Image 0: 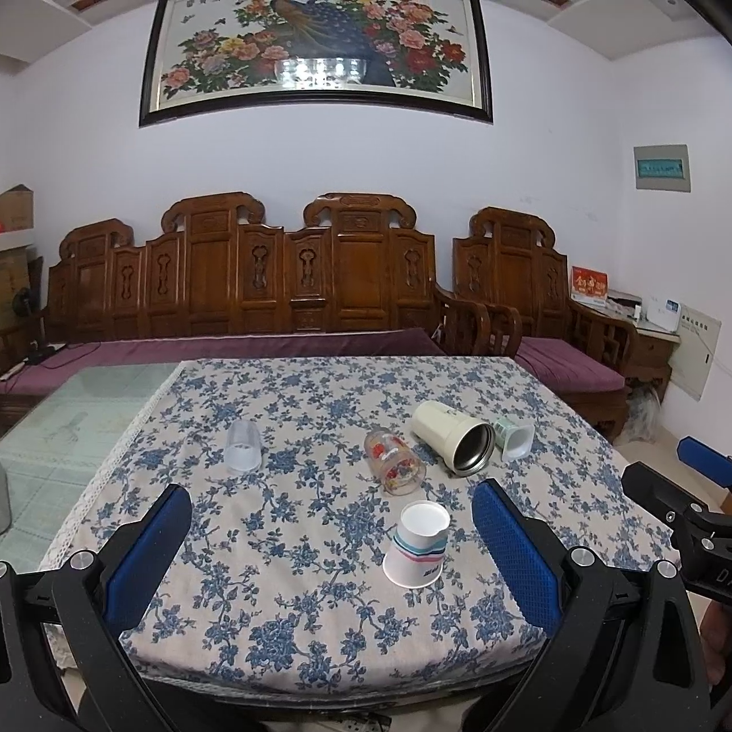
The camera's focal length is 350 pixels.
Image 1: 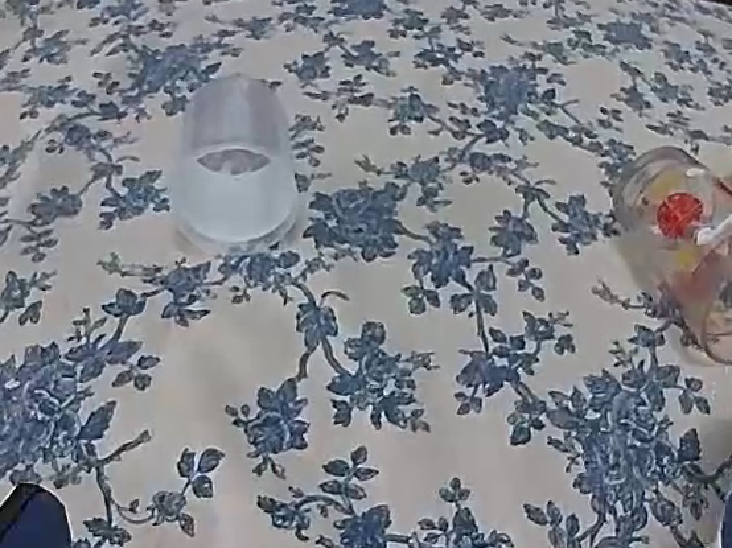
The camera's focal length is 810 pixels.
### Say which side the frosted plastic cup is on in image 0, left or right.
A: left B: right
A

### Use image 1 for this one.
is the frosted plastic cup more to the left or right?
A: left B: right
A

